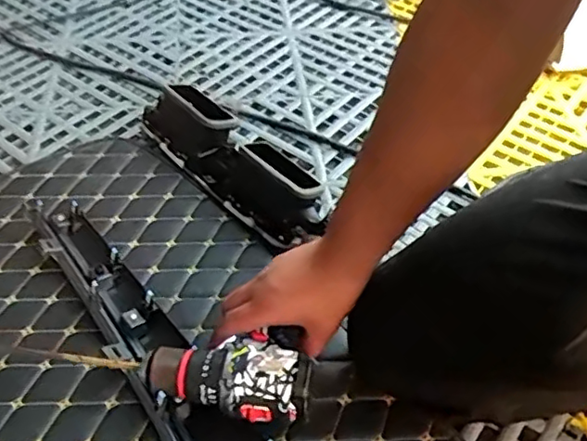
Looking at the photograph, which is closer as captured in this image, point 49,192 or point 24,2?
point 49,192

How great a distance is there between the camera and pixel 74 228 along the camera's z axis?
0.719 m

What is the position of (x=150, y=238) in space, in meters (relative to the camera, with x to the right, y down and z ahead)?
(-0.172, 0.021, 0.721)

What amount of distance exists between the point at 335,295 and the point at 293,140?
393mm

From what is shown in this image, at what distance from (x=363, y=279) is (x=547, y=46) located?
0.233 m

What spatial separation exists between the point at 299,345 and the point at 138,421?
16.6 centimetres

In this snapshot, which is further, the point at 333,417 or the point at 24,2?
the point at 24,2

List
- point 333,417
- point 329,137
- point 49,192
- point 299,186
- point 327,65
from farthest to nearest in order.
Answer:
point 327,65 → point 329,137 → point 49,192 → point 299,186 → point 333,417

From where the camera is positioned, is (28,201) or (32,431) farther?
(28,201)

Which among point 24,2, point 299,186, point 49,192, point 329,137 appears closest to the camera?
point 299,186

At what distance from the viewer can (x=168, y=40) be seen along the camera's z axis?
105.6 cm

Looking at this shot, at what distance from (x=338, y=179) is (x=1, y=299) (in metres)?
0.437

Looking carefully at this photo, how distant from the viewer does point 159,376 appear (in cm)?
53.9

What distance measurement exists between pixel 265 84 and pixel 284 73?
0.156 ft

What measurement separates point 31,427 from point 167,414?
13.0 cm

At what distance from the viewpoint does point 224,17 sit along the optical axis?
112.1cm

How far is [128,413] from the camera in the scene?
56.7cm

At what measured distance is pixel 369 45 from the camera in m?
1.060

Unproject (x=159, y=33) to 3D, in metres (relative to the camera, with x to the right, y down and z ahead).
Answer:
(-0.239, -0.332, 1.065)

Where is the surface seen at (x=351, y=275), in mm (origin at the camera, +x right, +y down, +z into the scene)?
(50, 47, 519)

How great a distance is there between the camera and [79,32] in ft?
3.555

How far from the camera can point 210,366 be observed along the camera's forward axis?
52.8 cm

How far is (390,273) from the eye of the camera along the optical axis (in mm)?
532
